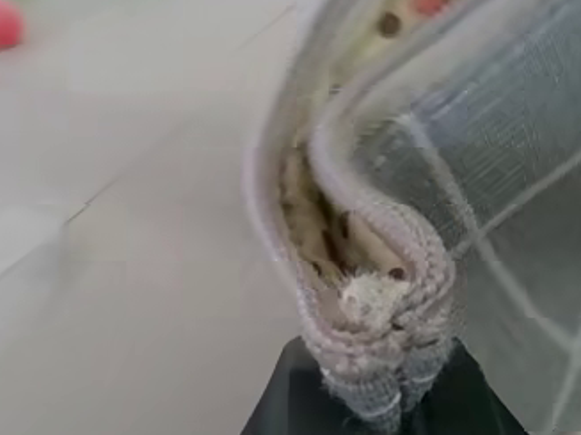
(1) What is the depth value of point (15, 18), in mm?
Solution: about 469 mm
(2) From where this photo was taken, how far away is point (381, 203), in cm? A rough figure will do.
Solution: about 8 cm
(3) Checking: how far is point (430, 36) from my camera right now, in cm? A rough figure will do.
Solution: about 10 cm
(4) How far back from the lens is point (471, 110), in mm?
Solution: about 95 mm
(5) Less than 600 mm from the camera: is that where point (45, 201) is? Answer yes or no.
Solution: yes
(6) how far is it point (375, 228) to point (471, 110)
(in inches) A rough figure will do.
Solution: about 1 in
